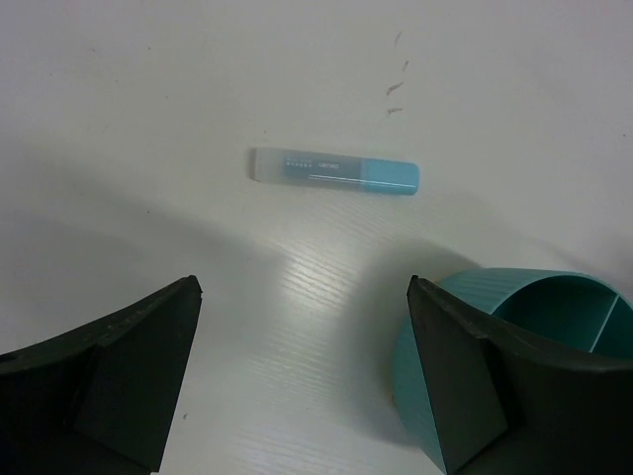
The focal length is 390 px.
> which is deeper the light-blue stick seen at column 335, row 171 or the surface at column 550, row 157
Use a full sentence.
In this photo, of the light-blue stick seen at column 335, row 171 and the surface at column 550, row 157, the more distant one is the surface at column 550, row 157.
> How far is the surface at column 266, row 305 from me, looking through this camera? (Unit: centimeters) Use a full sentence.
Relative to the camera, the surface at column 266, row 305 sits at a depth of 26.3 centimeters.
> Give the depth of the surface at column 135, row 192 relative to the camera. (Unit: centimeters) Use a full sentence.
The distance from the camera to the surface at column 135, row 192 is 24.2 centimeters.
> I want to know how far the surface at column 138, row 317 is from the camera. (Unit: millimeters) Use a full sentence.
The distance between the lens and the surface at column 138, row 317 is 103 millimeters.
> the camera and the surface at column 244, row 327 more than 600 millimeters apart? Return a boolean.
false
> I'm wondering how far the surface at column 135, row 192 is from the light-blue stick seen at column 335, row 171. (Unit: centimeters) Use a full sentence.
The segment joining the light-blue stick seen at column 335, row 171 and the surface at column 135, row 192 has a length of 12.9 centimeters.
